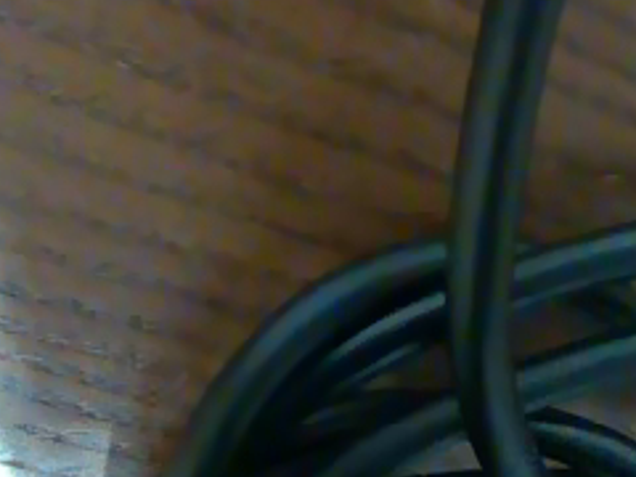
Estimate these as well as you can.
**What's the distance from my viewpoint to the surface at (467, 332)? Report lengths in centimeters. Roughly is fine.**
7

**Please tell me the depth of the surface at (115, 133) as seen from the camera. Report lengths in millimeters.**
72

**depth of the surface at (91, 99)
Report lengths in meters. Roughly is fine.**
0.07

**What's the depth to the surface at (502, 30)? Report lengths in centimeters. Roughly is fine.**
7

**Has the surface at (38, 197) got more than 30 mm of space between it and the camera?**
Yes.

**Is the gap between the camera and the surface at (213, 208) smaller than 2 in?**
No.

